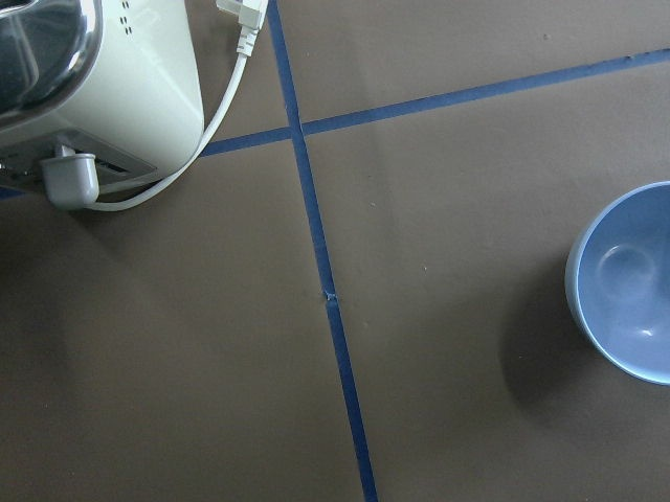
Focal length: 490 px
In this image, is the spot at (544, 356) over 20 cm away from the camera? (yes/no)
Yes
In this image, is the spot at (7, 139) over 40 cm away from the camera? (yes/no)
No
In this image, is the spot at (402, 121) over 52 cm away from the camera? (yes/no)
No
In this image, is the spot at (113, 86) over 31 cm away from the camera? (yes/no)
No
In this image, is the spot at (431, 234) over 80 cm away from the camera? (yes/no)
No
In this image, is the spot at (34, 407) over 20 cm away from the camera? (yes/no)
Yes
